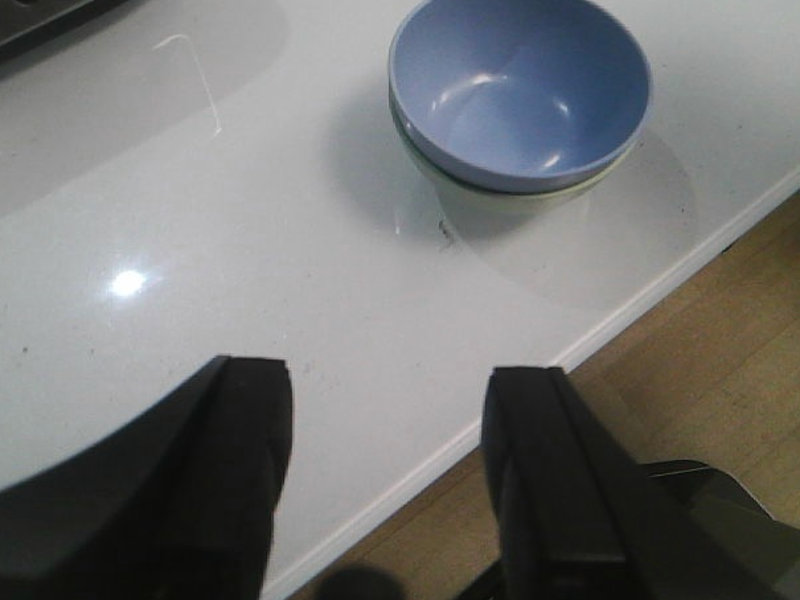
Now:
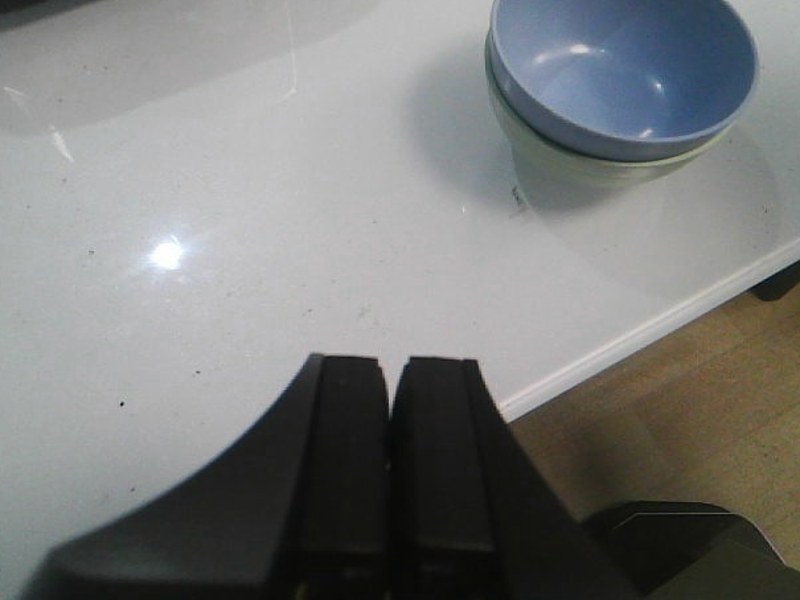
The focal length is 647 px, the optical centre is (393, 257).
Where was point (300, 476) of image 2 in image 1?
on the gripper
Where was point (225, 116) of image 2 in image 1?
[144, 188]
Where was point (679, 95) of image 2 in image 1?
[582, 115]
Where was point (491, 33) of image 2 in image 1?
[390, 81]
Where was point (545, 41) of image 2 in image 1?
[450, 73]
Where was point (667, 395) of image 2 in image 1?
[634, 360]
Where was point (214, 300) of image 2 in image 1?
[158, 381]
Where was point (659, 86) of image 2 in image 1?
[563, 107]
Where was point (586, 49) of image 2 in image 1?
[488, 78]
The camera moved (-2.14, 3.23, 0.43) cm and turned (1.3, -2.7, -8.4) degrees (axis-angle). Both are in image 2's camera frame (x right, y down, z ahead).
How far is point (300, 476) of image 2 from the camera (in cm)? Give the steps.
Match in image 1: it moves with the camera, so can't triangulate
Depth by eye ≈ 7.9 cm
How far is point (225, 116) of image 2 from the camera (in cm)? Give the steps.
Match in image 1: (144, 188)
Lens distortion: small
With the camera's turn undone = (144, 188) rotated by (-1.3, 2.7, 8.4) degrees = (190, 171)
Shift in y = 171 − 116 = 55 px
Pixels from centre = 171 − 257 = -86 px
Depth = (focal length × move down − pixels from centre × move ahead) / shift = (647 × 3.23 − (-86) × 0.43) / 55 = (2089.81 − (-36.98)) / 55 = 2126.79 / 55 = 38.7 cm
